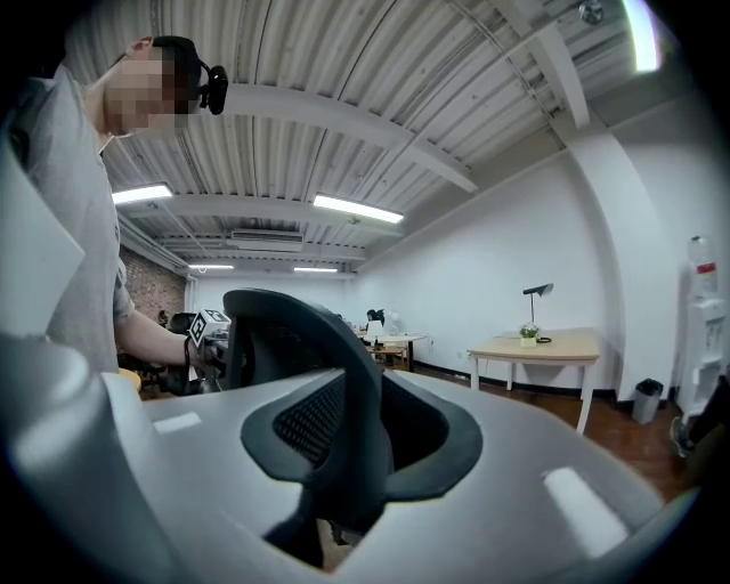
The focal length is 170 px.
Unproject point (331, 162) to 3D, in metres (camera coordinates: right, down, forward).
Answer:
(-0.421, -1.472, 1.753)

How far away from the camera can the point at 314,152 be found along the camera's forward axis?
1.574m

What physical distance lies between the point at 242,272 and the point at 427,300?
4468 millimetres

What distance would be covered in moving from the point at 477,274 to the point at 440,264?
2.158 ft

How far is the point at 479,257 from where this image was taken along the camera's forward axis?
203.8 centimetres

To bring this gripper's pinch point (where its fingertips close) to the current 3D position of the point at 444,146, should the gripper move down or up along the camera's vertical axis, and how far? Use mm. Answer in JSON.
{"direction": "up", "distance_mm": 1671}

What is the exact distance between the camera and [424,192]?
2403 millimetres

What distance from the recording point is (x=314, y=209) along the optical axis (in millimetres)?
2487

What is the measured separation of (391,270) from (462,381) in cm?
256.7

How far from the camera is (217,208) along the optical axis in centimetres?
184.4

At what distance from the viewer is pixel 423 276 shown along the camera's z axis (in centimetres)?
298.8

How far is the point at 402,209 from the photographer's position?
2.888 metres

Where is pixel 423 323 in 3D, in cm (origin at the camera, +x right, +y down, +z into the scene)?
(102.2, 65.8, 297.5)

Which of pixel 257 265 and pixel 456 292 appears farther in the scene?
pixel 257 265

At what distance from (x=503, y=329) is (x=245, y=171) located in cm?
370.5

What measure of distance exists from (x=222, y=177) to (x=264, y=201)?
0.671 m

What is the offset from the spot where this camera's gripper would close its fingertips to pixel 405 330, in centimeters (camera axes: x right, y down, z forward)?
(79.3, 83.3, 330.0)

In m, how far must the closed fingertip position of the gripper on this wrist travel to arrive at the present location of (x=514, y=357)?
1.355

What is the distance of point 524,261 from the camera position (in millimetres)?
1533

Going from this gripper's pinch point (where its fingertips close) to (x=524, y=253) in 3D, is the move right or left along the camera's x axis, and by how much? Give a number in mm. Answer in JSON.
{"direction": "right", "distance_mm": 1781}

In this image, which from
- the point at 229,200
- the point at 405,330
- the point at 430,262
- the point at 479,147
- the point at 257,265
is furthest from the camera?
the point at 257,265

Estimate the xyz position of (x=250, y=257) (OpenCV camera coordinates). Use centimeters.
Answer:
(-309.6, -78.9, 402.4)

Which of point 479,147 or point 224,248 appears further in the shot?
point 224,248

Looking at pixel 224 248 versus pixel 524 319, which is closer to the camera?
pixel 524 319

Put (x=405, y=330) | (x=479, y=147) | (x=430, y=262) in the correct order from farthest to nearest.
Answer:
(x=405, y=330)
(x=430, y=262)
(x=479, y=147)

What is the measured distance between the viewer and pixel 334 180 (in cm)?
207.2

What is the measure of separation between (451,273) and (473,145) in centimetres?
175.2
